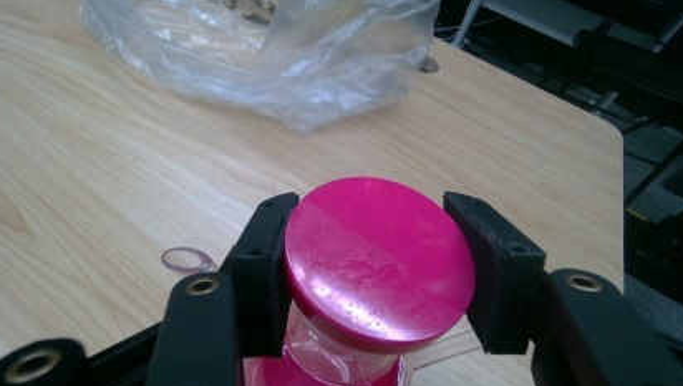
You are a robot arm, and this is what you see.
| depth of point (556, 343) | 0.064 m |
| the pink hourglass at (377, 262) depth estimate | 0.075 m |
| point (609, 169) depth from viewpoint | 0.375 m |
| depth to point (72, 214) | 0.209 m |
| point (479, 40) / the pink hourglass at (377, 262) distance | 2.281 m |
| closer: point (479, 40) or point (345, 73) | point (345, 73) |
| which farther point (188, 217) or point (342, 280) | point (188, 217) |
| 3D dist point (556, 343) to point (345, 73) | 0.261 m |
